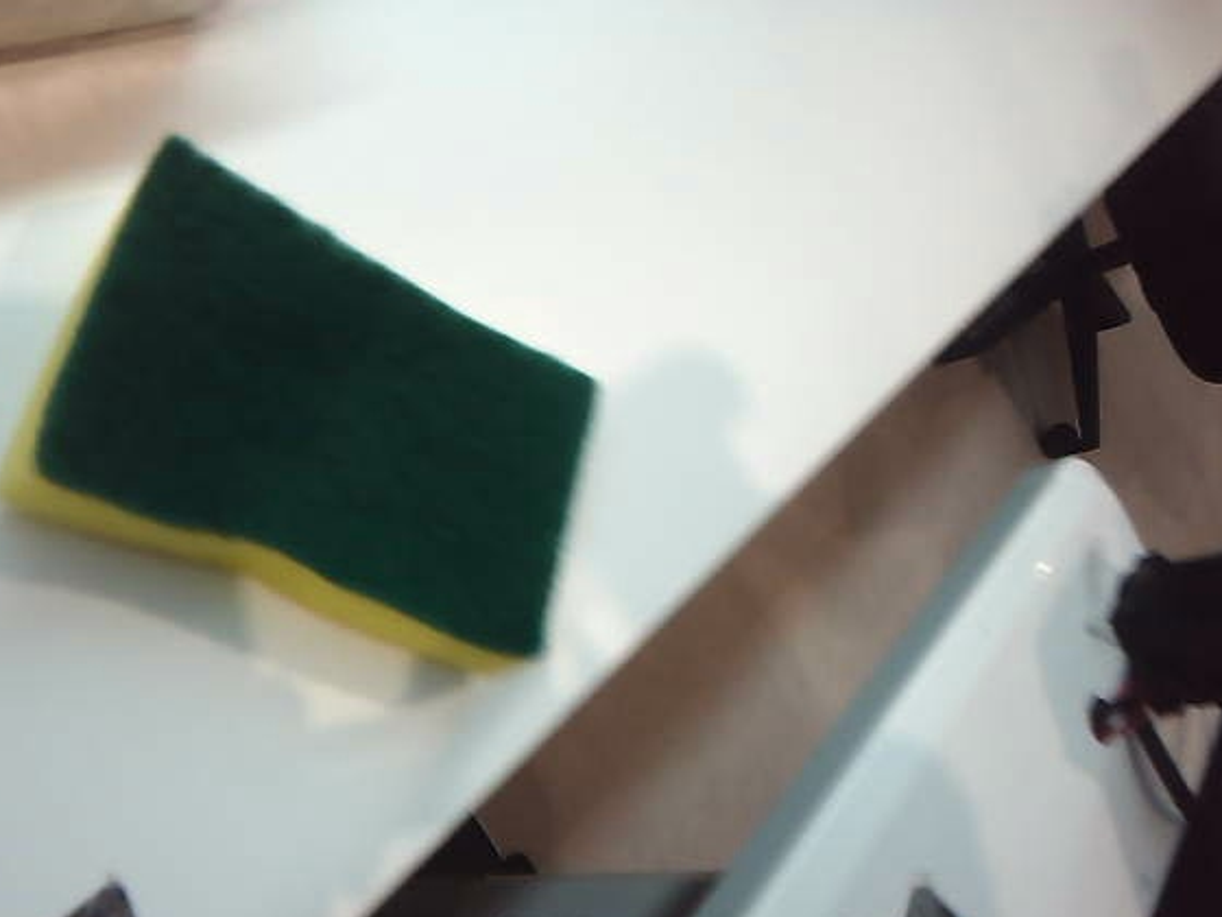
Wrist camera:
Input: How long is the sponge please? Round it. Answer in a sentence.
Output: In the real world, the longest dimension of the sponge is about 4 in.
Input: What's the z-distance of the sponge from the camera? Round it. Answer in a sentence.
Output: The estimated depth of the sponge from the camera is 7 in.
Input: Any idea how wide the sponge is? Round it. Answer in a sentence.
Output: To fit around the sponge, the fingers should spread 3 in.
